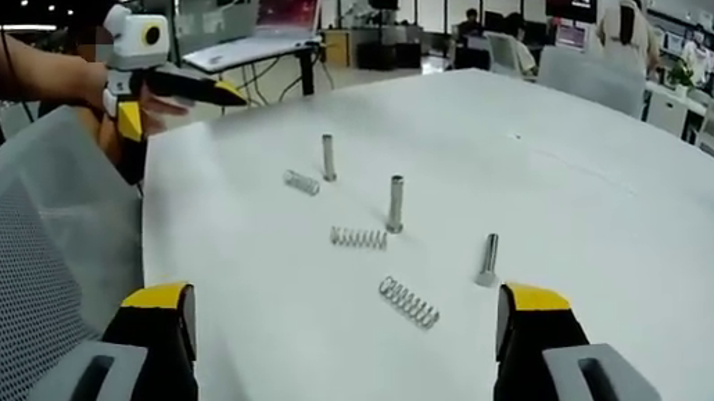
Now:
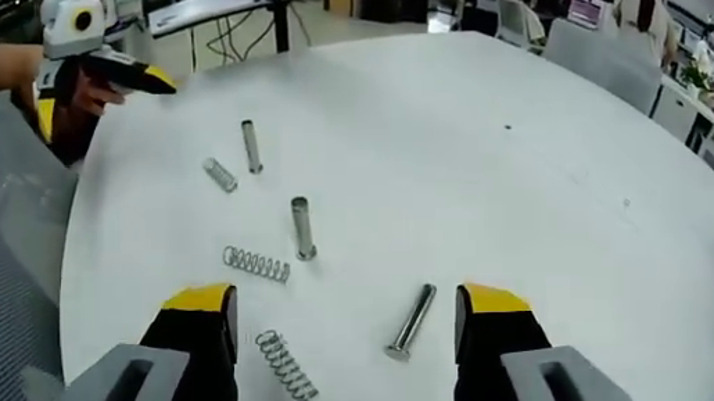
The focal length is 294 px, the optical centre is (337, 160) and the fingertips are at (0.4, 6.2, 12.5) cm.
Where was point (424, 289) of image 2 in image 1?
[489, 239]
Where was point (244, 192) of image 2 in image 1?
[325, 194]
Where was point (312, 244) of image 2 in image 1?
[400, 220]
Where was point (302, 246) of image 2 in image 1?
[394, 221]
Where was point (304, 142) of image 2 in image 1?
[361, 158]
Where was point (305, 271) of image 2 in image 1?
[396, 241]
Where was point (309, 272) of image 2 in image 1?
[399, 242]
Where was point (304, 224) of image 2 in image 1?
[398, 198]
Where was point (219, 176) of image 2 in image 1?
[302, 184]
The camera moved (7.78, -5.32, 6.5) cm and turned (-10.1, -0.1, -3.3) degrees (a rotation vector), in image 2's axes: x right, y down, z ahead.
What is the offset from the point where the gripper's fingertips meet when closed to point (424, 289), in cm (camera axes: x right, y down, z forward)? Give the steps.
Same point in image 1: (489, 239)
Lens distortion: significant, but it mostly cancels in the depth
Corrected for the turn = (489, 239) rotated by (10.1, 0.1, 3.3) degrees = (481, 194)
Shift in y = 194 - 289 = -95 px
Pixels from centre = 194 - 160 = 34 px
Depth = (focal length * move down - pixels from centre * move ahead) / shift = (294 * (-5.32) - 34 * 6.5) / (-95) = (-1564.08 - 221) / (-95) = -1785.08 / (-95) = 18.8 cm
Right of the camera ~ 6.2 cm
Down from the camera ~ 9.1 cm
From the fingertips = (right, down, depth) - fingertips = (6.2, 9.1, 18.8) - (0.4, 6.2, 12.5) = (5.8, 2.9, 6.3) cm
Between the fingers? no
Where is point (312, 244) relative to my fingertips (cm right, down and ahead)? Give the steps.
Same point in image 1: (400, 220)
Lens distortion: small
Corrected for the turn = (400, 220) rotated by (10.1, 0.1, 3.3) degrees = (397, 171)
Shift in x = 397 - 312 = 85 px
Pixels from centre = 397 - 337 = 60 px
Depth = (focal length * move right - pixels from centre * move ahead) / shift = (294 * 7.78 - 60 * 6.5) / 85 = (2287.32 - 390) / 85 = 1897.32 / 85 = 22.3 cm
Right of the camera ~ -1.9 cm
Down from the camera ~ 6.6 cm
From the fingertips = (right, down, depth) - fingertips = (-1.9, 6.6, 22.3) - (0.4, 6.2, 12.5) = (-2.3, 0.4, 9.8) cm
Between the fingers? no
